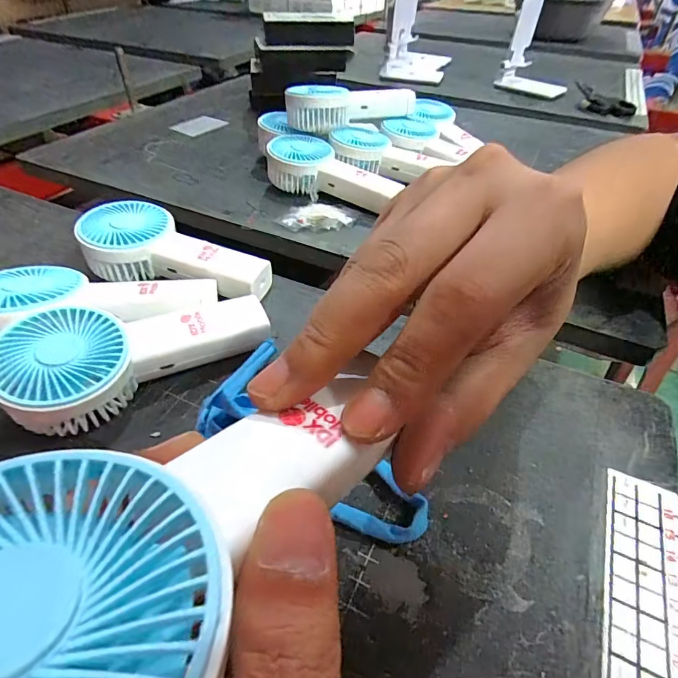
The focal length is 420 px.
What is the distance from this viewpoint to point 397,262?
4.51 inches

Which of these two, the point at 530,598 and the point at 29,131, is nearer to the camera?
the point at 530,598

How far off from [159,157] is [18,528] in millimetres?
491

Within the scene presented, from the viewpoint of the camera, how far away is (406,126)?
44.3 centimetres

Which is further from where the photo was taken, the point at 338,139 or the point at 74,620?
the point at 338,139

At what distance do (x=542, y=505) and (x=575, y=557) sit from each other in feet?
0.078

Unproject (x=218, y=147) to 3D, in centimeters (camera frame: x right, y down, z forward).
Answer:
(-14.4, -22.8, 49.5)

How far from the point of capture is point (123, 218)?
0.996 ft

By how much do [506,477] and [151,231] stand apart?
0.915 feet

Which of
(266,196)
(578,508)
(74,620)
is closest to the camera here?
(74,620)

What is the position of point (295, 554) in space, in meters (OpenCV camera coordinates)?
(-0.009, 0.042, 0.082)

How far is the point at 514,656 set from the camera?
15.5 centimetres

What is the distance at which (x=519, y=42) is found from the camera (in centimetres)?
67.5

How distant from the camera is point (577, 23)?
0.973m

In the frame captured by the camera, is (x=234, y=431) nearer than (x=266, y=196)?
Yes

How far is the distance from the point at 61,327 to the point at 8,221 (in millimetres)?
235

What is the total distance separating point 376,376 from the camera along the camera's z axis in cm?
11.2

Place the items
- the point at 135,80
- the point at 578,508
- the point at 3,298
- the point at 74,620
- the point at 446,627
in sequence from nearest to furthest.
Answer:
the point at 74,620 → the point at 446,627 → the point at 578,508 → the point at 3,298 → the point at 135,80

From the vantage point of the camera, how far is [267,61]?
547 mm

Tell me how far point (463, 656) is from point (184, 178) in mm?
454

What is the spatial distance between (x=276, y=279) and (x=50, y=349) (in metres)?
0.153

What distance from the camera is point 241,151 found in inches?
19.15

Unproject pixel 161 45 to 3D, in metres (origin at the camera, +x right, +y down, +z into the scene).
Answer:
(-0.513, -0.848, 1.200)
